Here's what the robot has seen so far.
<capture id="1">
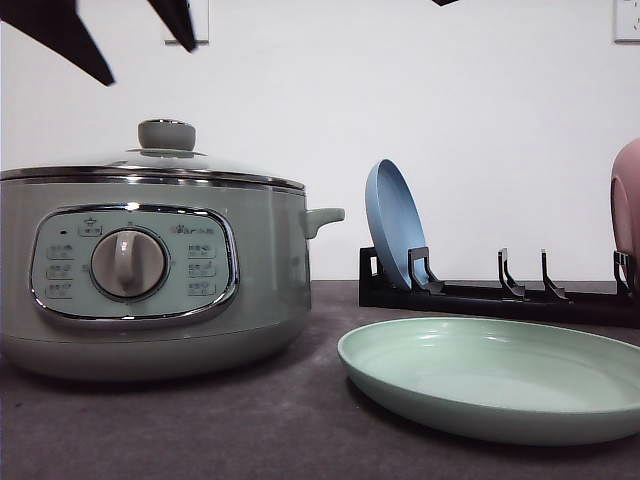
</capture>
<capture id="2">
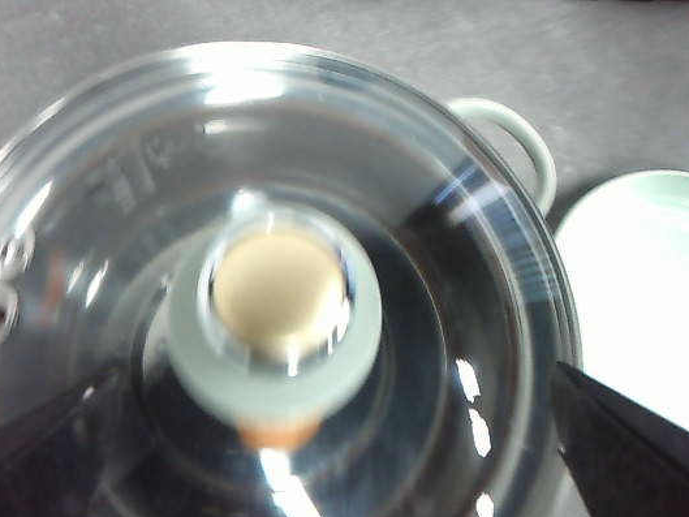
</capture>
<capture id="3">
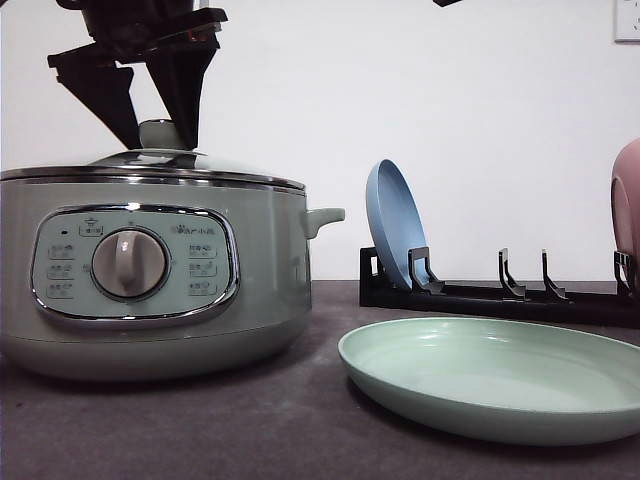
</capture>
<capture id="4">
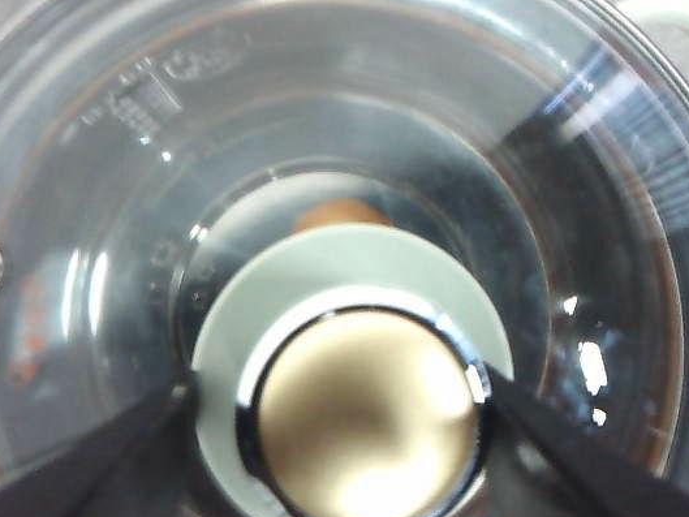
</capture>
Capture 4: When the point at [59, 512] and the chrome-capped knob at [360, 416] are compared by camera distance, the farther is the chrome-capped knob at [360, 416].
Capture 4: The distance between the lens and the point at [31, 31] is 148 mm.
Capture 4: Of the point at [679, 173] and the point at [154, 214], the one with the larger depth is the point at [154, 214].
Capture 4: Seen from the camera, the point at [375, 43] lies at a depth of 197 mm.
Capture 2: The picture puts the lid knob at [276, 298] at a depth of 172 mm.
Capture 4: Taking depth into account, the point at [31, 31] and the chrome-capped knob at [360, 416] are 125 mm apart.
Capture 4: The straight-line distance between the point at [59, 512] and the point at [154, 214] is 168 mm.
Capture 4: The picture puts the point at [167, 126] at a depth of 207 mm.
